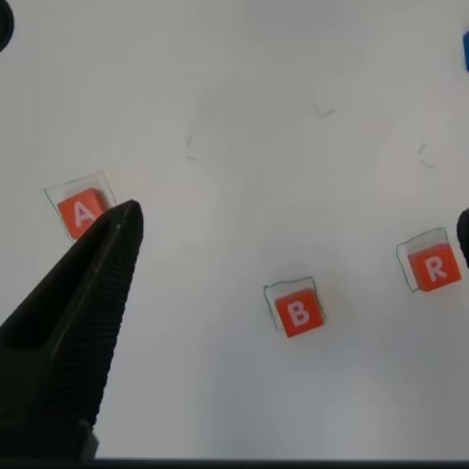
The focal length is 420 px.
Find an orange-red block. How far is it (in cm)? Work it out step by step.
Location: (82, 207)
Edges: (64, 223), (106, 202)
Size in the image = sqrt((106 - 64)^2 + (223 - 202)^2) = 47 px
Physical size ≈ 3.4 cm
Depth = focal length * physical size / size in the image = 420 * 3.4 / 47 = 30.4 cm
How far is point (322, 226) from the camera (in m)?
0.332
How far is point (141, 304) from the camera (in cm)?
32.9
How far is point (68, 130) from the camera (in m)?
0.331
